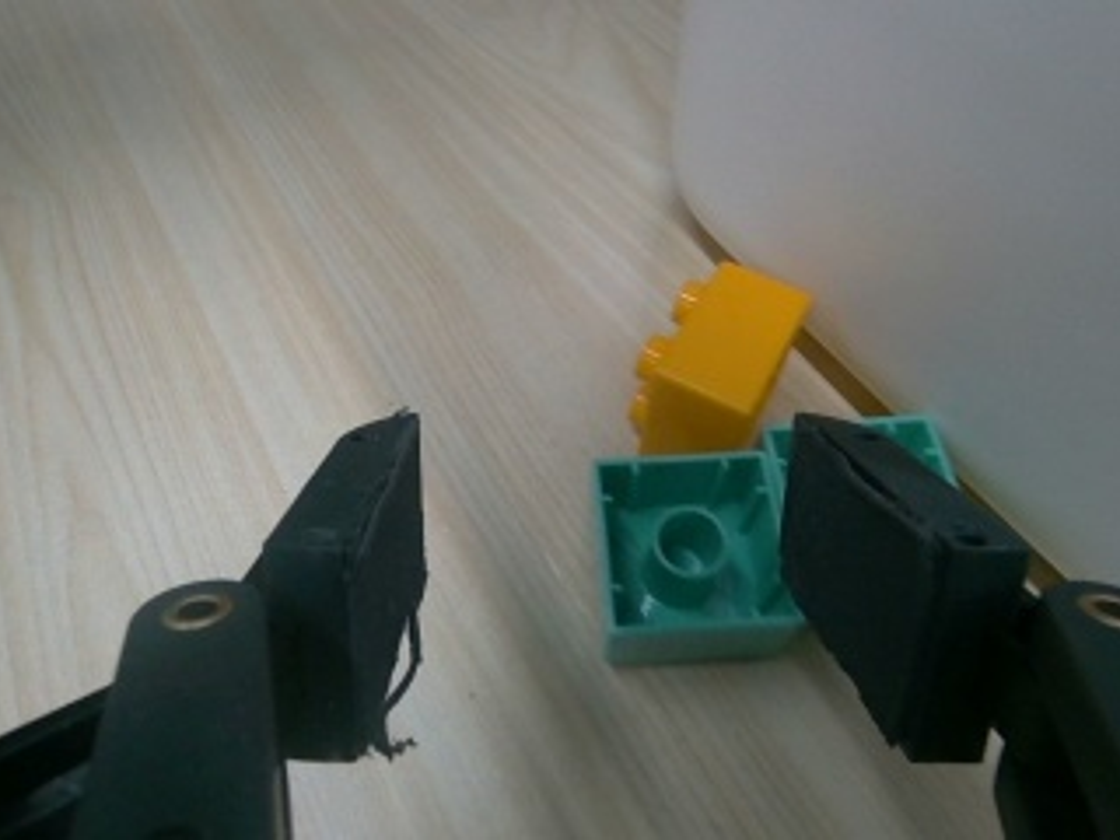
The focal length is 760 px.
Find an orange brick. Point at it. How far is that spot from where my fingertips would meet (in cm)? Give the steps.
Where the fingertips would meet: pixel (597, 463), depth ≈ 11.2 cm
Orange brick: pixel (715, 355), depth ≈ 13.7 cm
Forward = object depth - fingertip depth = 13.7 - 11.2 = 2.5 cm
Right of the fingertips ≈ 2.3 cm
Down from the fingertips ≈ -1.8 cm
Distance = √(forward² + right² + down²) = √(2.5² + 2.3² + (-1.8)²) = 3.8 cm
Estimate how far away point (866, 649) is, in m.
0.08
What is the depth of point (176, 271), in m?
0.19
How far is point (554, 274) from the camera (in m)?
0.19
